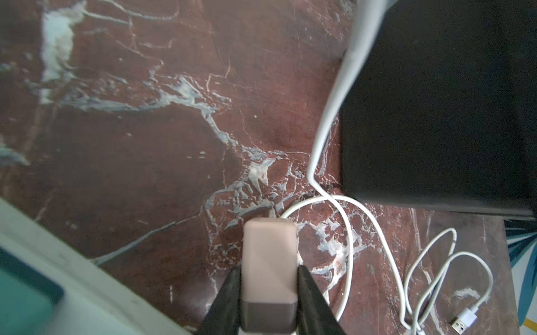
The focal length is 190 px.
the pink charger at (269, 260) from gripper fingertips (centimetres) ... 1.5
